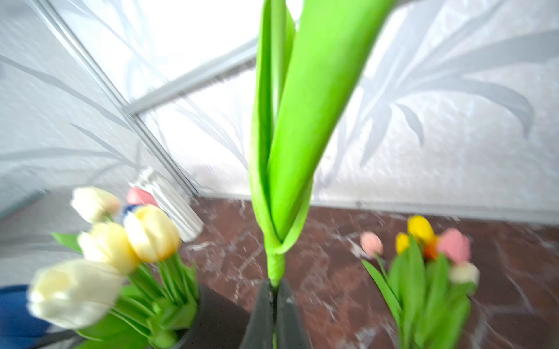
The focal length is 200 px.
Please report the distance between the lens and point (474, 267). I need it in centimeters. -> 29.2 centimeters
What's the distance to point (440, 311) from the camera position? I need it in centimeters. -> 26.6 centimeters
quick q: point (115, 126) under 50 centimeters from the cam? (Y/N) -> N
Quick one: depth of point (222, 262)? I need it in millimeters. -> 524 millimeters
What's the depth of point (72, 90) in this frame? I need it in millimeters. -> 603 millimeters
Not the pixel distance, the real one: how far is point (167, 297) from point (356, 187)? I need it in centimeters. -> 44.3 centimeters
